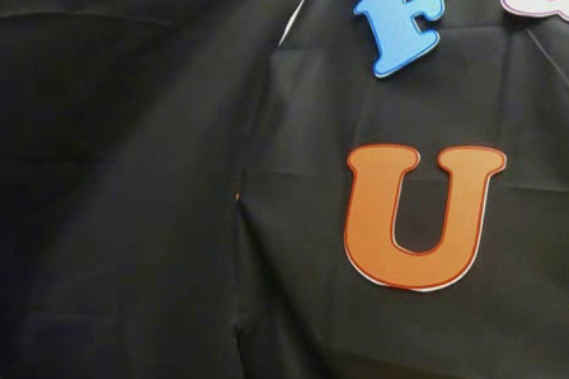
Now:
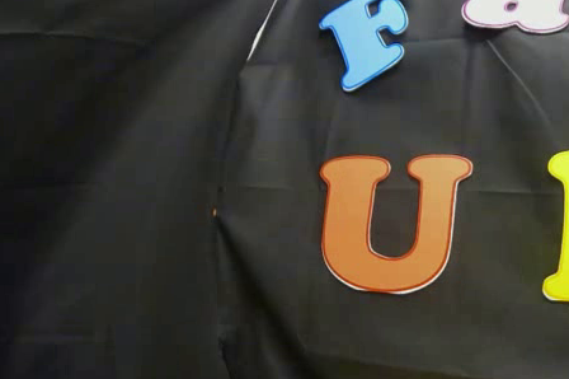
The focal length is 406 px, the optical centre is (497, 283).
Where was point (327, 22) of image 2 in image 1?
[361, 7]
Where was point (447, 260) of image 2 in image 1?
[474, 258]
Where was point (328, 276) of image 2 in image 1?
[349, 269]
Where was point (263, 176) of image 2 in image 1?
[288, 162]
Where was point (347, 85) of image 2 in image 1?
[379, 71]
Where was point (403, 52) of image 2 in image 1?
[438, 39]
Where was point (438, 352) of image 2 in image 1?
[459, 356]
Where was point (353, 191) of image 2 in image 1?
[380, 181]
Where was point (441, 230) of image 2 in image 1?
[470, 226]
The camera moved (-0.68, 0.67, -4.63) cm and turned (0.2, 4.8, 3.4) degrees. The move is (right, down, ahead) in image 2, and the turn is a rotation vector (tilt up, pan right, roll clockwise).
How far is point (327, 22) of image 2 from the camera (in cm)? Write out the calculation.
Match in image 1: (361, 7)
Lens distortion: too large to triangulate
Depth by eye ≈ 69.7 cm
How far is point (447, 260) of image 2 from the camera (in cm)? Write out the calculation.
Match in image 1: (474, 258)
Lens distortion: small
Corrected for the turn = (474, 258) rotated by (-0.2, -4.8, -3.4) degrees = (438, 262)
Disparity in x = 438 - 447 = -9 px, too small to triangulate
Depth by eye ≈ 73.6 cm
